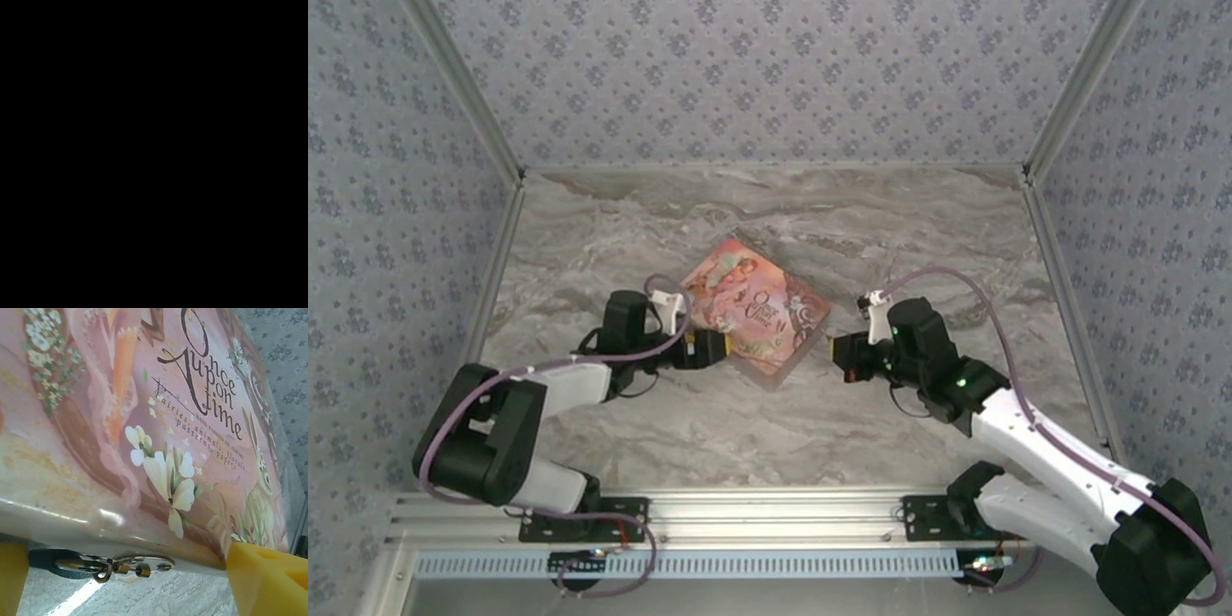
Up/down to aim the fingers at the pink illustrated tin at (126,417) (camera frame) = up
